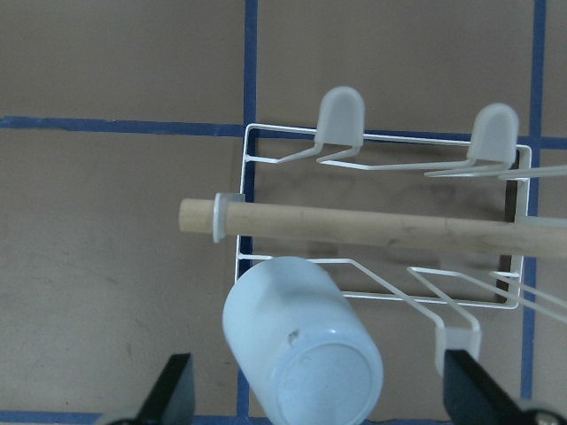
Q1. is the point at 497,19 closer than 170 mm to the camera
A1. Nope

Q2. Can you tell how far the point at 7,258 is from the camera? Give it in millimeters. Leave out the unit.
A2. 330

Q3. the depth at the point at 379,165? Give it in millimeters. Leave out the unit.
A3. 337

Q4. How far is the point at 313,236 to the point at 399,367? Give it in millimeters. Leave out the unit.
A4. 230

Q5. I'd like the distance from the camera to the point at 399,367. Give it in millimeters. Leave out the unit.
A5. 343

